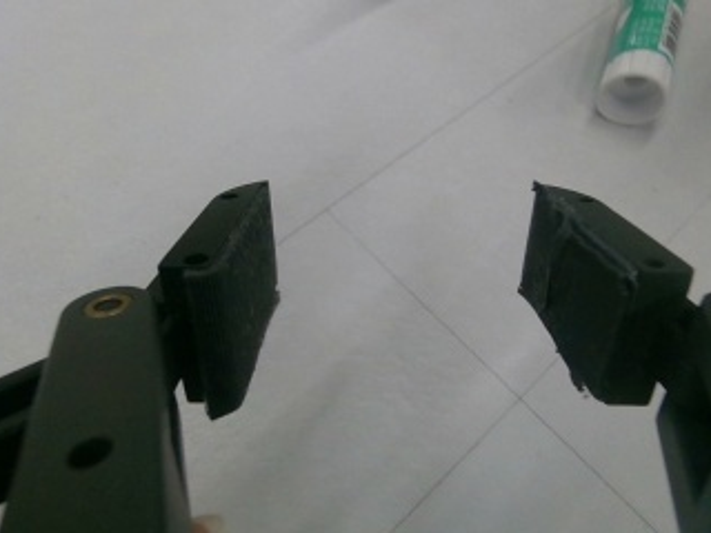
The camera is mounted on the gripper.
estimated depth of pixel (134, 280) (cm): 16.7
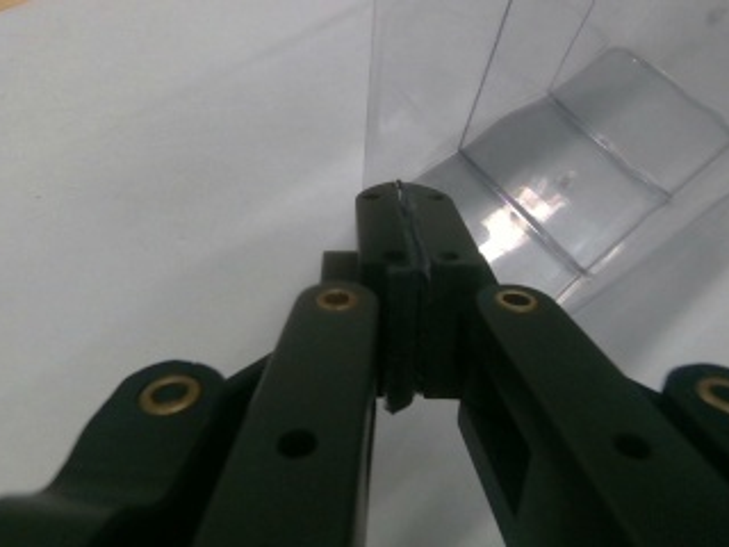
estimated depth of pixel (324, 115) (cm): 15.9
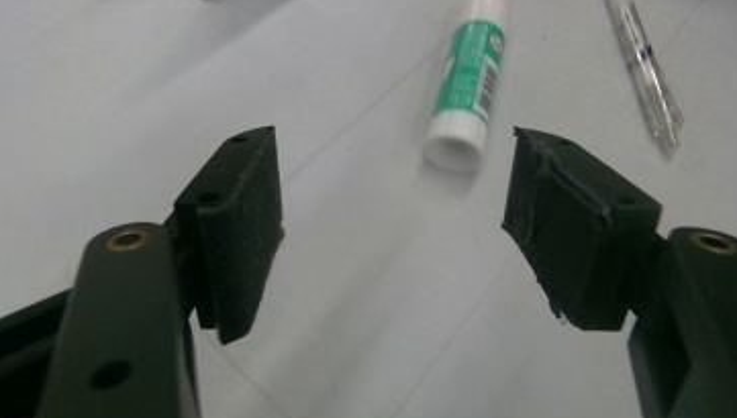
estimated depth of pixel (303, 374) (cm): 15.7
